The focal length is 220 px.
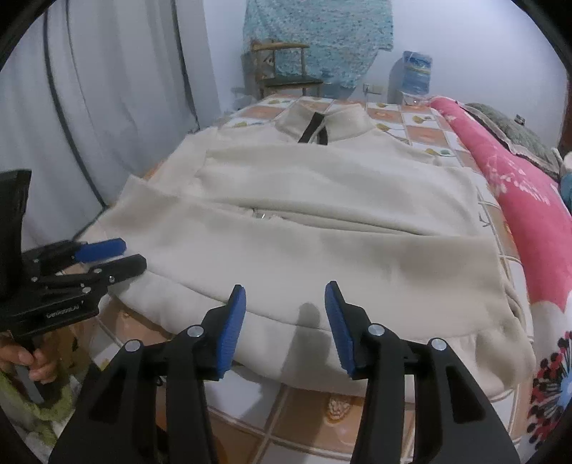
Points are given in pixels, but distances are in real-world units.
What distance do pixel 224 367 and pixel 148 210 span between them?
0.218 metres

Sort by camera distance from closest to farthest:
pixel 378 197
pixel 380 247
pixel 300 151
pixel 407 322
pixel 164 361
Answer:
1. pixel 164 361
2. pixel 407 322
3. pixel 380 247
4. pixel 378 197
5. pixel 300 151

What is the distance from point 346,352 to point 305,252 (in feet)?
0.345

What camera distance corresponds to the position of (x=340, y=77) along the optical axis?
5.025 feet

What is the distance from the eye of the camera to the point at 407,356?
0.207ft

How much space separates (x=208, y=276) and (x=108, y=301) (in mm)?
131

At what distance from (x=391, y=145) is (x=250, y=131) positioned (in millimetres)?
251

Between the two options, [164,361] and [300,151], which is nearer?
[164,361]

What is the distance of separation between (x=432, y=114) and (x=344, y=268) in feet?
1.880

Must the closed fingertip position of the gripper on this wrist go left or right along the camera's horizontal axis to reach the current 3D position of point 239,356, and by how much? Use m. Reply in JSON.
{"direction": "left", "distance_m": 0.029}

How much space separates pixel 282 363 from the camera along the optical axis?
0.375ft

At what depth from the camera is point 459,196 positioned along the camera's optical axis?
0.201 metres

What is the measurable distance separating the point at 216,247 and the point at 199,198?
76 mm

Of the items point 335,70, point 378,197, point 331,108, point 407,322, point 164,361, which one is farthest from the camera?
point 335,70

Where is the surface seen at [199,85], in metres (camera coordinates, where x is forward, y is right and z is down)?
(1.434, -0.709, -1.278)

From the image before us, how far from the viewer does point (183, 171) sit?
276 millimetres

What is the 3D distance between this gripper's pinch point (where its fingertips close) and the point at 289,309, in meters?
0.018

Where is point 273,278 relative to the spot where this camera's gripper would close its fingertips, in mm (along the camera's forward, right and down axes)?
(33, -9, -5)

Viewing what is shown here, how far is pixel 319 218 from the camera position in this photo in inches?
7.41

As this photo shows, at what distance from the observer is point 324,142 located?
32.2cm

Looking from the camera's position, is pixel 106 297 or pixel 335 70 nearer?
pixel 106 297

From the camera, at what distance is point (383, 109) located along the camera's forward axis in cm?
48.7

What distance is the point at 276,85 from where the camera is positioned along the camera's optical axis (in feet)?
3.972

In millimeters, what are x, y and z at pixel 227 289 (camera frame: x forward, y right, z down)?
(154, -41, 39)

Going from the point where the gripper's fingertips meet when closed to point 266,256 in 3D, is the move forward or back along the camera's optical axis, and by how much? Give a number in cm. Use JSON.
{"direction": "forward", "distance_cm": 4.7}

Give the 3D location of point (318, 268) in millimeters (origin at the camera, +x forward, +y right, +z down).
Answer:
(165, 26, 25)

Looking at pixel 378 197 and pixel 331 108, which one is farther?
pixel 331 108
